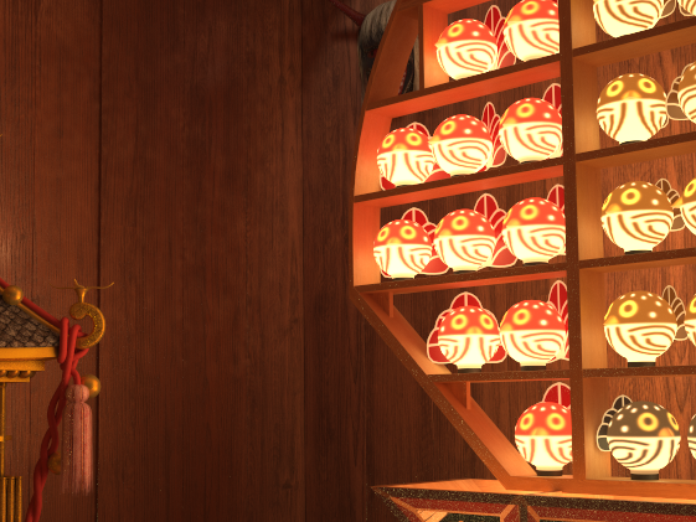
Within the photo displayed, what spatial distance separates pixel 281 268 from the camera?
358cm

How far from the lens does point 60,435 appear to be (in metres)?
2.90

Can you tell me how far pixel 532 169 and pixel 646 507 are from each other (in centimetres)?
75

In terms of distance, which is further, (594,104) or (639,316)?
(594,104)

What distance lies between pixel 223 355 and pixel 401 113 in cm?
106

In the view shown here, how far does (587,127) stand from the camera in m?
2.32

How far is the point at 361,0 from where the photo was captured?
3.59 metres

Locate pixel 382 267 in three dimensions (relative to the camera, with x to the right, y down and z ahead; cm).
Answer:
(8, 2, 261)

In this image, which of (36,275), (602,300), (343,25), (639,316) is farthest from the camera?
(343,25)

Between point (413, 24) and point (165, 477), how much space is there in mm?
1459

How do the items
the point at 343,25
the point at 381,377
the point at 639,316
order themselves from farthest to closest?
1. the point at 343,25
2. the point at 381,377
3. the point at 639,316

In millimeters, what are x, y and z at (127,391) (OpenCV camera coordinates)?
(-624, 368, 3068)

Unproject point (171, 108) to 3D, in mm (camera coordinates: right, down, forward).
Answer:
(-531, -459, 3307)

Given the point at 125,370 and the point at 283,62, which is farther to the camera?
the point at 283,62

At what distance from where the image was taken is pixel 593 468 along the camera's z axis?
7.24ft

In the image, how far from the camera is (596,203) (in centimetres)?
231

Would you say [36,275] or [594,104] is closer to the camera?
[594,104]

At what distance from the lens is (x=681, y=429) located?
272cm

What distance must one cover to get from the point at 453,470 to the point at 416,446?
152 millimetres

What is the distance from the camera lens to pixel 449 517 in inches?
88.2

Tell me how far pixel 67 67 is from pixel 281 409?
1.25 m

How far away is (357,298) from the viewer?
8.65 feet

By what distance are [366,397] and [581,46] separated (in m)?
1.46
